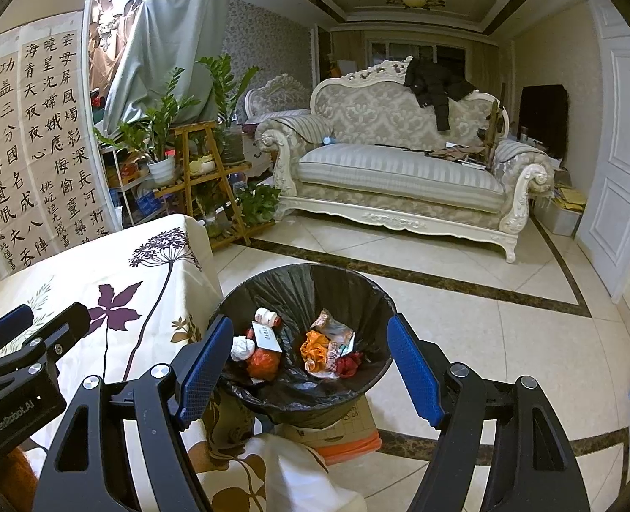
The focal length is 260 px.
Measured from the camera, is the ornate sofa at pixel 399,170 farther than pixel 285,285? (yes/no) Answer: Yes.
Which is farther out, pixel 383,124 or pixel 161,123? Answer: Pixel 383,124.
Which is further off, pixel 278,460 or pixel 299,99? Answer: Pixel 299,99.
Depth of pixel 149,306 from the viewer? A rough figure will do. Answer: 275 millimetres.
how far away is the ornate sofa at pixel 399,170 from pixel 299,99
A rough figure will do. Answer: 2917 millimetres.
